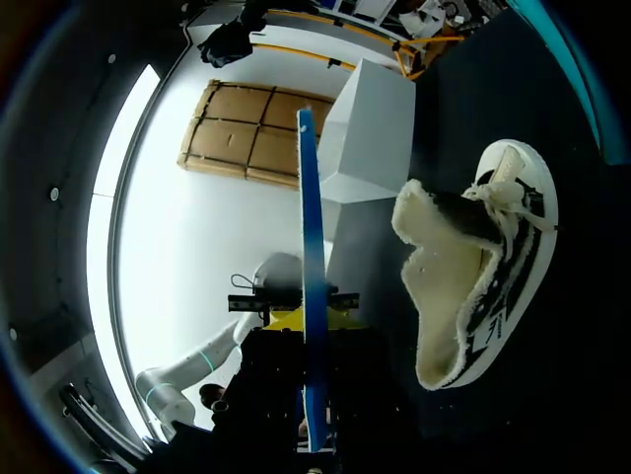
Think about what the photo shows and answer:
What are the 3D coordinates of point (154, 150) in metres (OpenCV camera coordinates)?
(-1.442, -0.744, 1.337)

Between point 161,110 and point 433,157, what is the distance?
7.301ft

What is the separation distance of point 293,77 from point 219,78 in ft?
2.32

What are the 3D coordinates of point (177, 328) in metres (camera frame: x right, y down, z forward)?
(-1.235, 0.848, 1.430)

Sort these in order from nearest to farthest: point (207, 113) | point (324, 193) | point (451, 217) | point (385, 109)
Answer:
point (451, 217), point (385, 109), point (324, 193), point (207, 113)

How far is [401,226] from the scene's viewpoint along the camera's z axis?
0.15 metres

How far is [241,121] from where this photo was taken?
135.1cm

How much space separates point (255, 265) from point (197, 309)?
0.67 meters

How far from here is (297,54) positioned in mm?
1460

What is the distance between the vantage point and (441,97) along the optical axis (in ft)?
0.89

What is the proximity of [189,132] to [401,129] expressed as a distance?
161.2 cm

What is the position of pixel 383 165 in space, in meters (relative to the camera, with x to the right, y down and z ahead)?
(0.124, -0.126, 0.355)

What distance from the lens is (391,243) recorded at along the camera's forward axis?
38.5 cm

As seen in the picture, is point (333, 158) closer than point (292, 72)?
Yes

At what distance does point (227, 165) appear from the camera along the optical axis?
4.478ft

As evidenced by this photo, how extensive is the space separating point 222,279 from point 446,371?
162.8 centimetres

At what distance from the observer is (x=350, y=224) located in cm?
63.9

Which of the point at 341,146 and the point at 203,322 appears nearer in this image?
the point at 341,146

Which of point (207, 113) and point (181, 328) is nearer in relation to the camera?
point (207, 113)

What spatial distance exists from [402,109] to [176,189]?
168.8cm

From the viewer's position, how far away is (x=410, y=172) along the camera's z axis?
36.1 cm

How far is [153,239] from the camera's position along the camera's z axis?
1.38 metres

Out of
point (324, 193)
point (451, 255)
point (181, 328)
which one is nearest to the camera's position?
point (451, 255)
